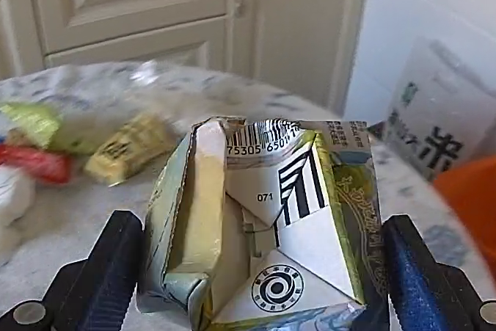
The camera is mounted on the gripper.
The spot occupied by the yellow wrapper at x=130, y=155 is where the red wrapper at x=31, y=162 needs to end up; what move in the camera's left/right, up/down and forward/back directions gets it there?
3.2 inches right / 0.3 inches up / 0.3 inches forward
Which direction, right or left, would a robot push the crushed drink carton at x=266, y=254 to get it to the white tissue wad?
left
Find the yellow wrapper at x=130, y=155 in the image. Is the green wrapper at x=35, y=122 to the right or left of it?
left
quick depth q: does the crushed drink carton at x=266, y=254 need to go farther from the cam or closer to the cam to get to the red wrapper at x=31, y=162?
farther
